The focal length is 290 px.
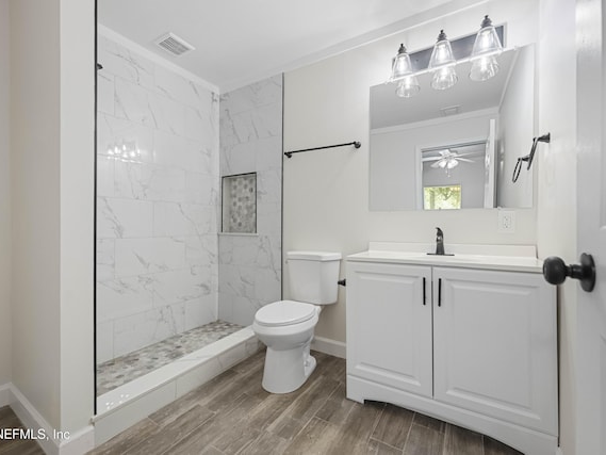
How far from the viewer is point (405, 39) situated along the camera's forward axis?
2.08 m

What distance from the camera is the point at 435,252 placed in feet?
6.43

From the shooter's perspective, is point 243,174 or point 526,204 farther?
point 243,174

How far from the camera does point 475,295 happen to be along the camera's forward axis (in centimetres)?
144

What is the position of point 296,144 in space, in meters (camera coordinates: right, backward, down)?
(-0.06, -2.54, -0.73)

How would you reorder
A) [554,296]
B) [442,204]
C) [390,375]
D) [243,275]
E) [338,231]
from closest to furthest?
[554,296] < [390,375] < [442,204] < [338,231] < [243,275]

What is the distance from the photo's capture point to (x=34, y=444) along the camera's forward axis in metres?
1.34

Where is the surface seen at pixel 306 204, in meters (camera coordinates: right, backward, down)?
(0.02, -2.49, -0.20)

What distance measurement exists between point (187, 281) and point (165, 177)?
0.99 m

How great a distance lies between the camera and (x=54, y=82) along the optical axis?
127cm

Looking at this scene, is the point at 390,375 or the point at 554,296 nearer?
the point at 554,296

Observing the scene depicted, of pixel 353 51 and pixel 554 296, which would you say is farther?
pixel 353 51

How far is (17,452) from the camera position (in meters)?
1.30

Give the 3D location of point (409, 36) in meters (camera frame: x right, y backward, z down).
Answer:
(0.74, -2.07, -1.34)

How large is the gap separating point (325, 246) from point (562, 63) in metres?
1.69

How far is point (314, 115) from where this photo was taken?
2.45 metres

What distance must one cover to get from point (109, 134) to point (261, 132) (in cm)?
124

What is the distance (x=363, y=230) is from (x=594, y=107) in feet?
5.64

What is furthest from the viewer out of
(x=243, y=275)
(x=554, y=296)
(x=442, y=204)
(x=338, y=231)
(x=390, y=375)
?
(x=243, y=275)

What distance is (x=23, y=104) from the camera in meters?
1.53

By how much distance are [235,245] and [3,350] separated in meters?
1.75

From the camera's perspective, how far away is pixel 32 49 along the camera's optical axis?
144 cm

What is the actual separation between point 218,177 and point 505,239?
2515mm
